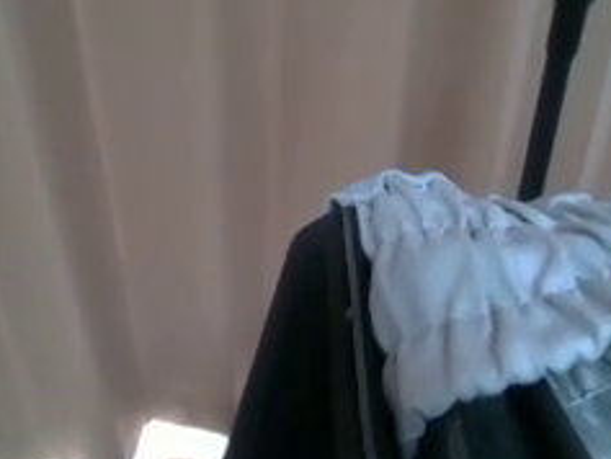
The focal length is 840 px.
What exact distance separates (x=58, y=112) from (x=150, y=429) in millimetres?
553

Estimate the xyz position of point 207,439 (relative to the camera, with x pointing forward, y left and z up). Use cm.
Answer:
(128.9, 15.4, -32.8)

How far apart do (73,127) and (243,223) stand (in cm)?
25.7

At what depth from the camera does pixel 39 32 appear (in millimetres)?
853

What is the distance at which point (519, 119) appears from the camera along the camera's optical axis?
3.801 ft

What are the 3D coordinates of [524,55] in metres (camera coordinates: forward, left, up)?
(1.102, -0.284, 0.225)

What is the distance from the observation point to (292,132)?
1.03 metres

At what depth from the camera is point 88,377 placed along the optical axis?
1.13 meters

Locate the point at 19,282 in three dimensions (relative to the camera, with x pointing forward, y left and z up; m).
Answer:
(1.020, 0.350, -0.065)

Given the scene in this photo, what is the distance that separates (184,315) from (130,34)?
16.18 inches

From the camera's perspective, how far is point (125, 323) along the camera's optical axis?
1.11 meters

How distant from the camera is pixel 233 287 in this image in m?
1.14

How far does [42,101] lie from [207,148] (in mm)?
197

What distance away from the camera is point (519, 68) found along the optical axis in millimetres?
1110

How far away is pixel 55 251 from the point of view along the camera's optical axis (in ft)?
3.31

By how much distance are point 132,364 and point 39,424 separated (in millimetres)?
160

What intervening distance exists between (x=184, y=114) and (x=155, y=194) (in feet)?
0.36

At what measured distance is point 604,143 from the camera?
4.141ft
